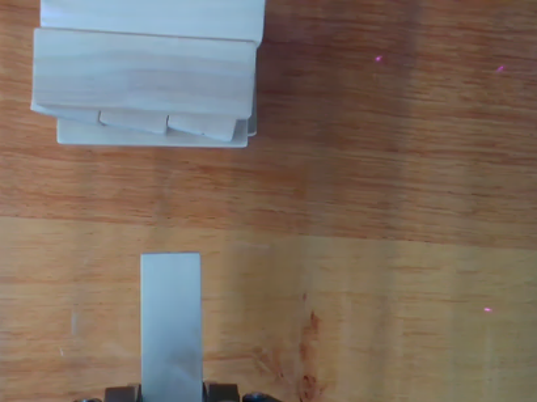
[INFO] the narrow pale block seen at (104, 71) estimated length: 7.5 cm
